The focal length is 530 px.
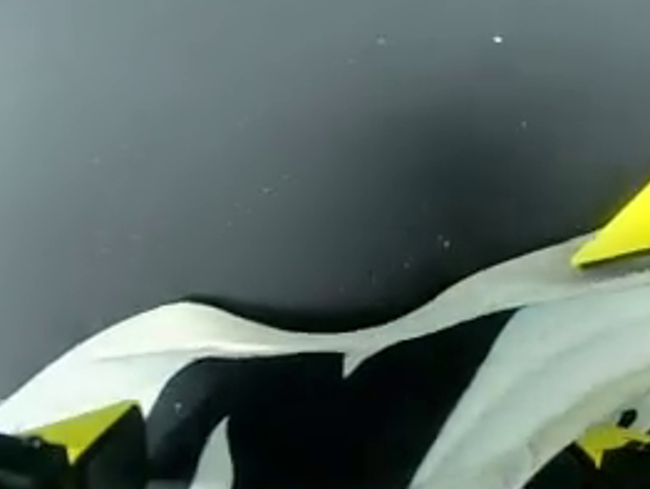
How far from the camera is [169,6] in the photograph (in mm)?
155

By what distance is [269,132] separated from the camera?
0.158m

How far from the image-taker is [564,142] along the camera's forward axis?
0.149m

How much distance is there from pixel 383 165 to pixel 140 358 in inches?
3.64

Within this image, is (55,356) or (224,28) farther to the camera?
(55,356)

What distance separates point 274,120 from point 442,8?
6.3 cm

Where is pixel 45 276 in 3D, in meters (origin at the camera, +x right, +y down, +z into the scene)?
(-0.102, 0.012, 0.173)

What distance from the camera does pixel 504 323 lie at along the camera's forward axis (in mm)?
108

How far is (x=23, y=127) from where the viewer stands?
6.53 inches

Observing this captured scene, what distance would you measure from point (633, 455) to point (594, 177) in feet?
0.345

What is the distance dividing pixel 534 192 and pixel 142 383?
12.8 centimetres

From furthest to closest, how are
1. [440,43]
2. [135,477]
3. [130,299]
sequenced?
[130,299], [440,43], [135,477]

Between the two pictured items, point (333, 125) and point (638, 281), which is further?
point (333, 125)

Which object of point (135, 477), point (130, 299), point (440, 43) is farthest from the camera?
point (130, 299)

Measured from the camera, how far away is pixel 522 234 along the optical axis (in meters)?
0.155

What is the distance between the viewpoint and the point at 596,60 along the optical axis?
14.4 cm

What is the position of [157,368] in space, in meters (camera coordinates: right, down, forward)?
(-0.046, 0.034, 0.136)

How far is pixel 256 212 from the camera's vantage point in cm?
16.2

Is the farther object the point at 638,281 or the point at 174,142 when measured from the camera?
the point at 174,142

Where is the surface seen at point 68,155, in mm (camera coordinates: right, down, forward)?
(-90, -31, 165)

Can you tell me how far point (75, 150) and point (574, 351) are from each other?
0.162 meters

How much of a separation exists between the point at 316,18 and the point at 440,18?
38 mm

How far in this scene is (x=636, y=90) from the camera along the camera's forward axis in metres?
0.144
